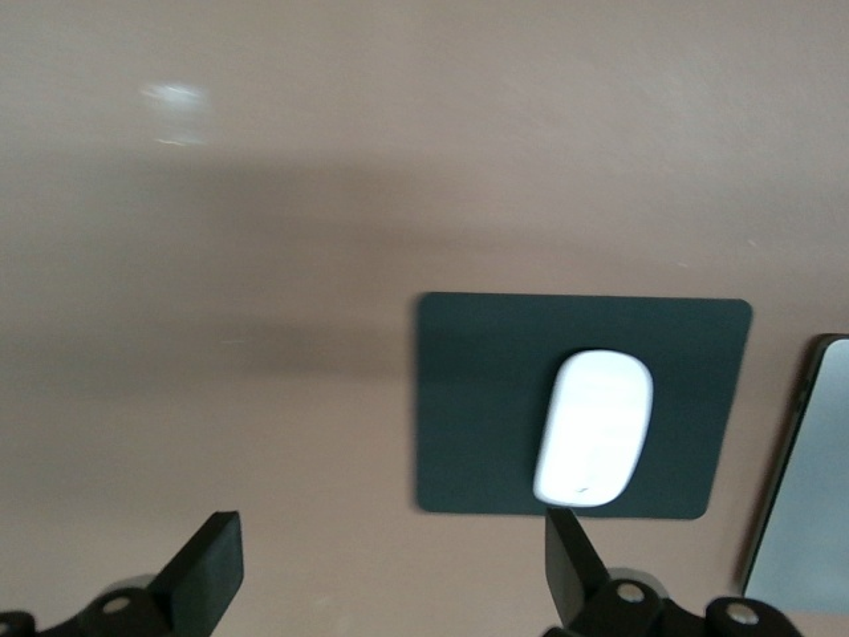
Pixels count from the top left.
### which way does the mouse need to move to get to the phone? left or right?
Right

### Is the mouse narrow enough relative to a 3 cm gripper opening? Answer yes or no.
No

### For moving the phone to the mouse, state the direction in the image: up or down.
Up

